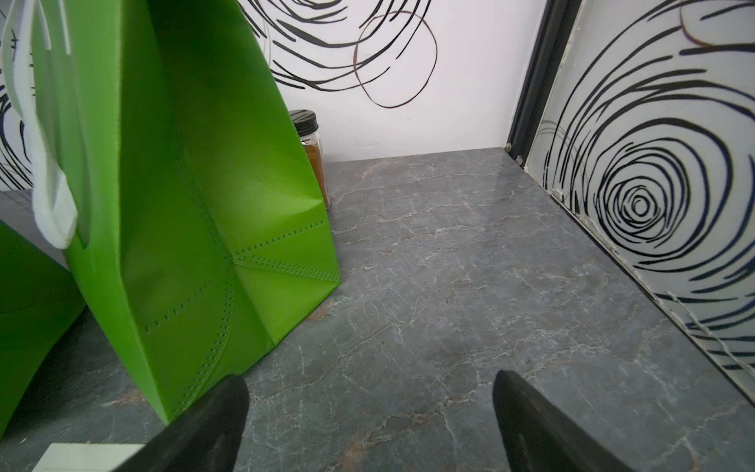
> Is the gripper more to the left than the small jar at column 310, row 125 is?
No.
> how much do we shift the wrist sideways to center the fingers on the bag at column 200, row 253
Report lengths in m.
Left: 0.089m.
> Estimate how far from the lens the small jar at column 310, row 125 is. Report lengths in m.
Around 0.283m.
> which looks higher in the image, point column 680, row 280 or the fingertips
Point column 680, row 280.
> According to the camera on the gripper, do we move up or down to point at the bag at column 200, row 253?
Up.
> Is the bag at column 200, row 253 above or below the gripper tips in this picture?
Above.
